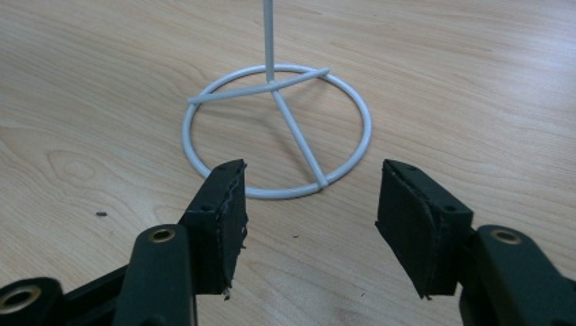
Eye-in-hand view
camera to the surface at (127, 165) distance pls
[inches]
Roughly 7.7 inches from the viewpoint.

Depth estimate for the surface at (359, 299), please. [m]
It's roughly 0.141 meters from the lens.

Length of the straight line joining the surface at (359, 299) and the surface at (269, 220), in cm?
roughly 6.1 centimeters

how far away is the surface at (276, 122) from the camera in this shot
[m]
0.219 meters, roughly.

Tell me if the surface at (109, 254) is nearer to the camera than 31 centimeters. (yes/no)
yes

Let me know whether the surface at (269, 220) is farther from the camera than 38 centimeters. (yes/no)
no

